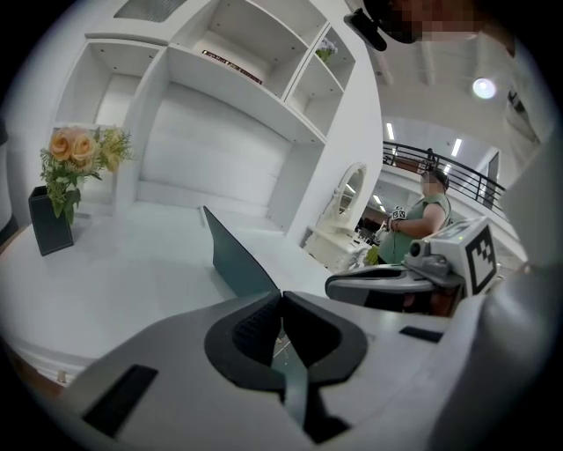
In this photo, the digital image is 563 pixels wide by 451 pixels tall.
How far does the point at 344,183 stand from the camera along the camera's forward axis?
48.53 inches

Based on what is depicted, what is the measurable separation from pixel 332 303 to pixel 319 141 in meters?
0.679

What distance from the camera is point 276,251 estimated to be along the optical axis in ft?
1.679

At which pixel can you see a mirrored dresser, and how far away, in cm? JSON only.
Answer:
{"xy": [347, 221], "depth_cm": 166.0}

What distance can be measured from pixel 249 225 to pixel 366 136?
5.162ft

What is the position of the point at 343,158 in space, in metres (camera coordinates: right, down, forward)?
(0.580, -0.624, 1.087)

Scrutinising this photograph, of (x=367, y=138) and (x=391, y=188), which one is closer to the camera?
(x=367, y=138)

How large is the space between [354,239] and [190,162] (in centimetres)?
168.4

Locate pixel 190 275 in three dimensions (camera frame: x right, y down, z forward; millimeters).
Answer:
(-189, 104, 237)

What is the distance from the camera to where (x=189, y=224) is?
0.422 metres

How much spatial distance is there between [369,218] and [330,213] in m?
4.122

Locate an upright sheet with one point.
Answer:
(236, 257)

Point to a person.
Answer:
(422,225)

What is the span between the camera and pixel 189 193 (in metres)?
0.529

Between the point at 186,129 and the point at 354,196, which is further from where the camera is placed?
the point at 354,196

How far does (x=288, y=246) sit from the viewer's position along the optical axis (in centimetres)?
60.4

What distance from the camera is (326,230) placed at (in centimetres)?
122.4

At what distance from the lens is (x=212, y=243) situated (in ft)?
1.243

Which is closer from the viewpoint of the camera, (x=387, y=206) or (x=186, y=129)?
(x=186, y=129)

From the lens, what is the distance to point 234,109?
477mm

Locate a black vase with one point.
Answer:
[52, 225]
